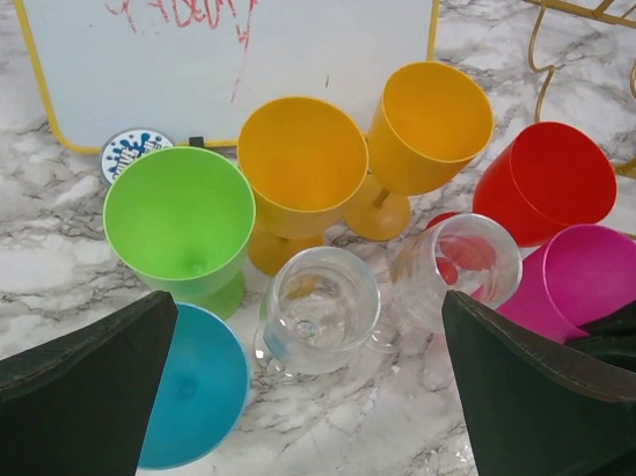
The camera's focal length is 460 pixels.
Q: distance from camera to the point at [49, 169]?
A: around 16.9 in
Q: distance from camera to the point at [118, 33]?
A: around 14.8 in
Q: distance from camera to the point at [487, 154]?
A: around 20.4 in
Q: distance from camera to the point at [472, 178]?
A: around 19.8 in
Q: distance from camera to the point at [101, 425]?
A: around 4.0 in
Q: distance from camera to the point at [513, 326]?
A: around 4.3 in
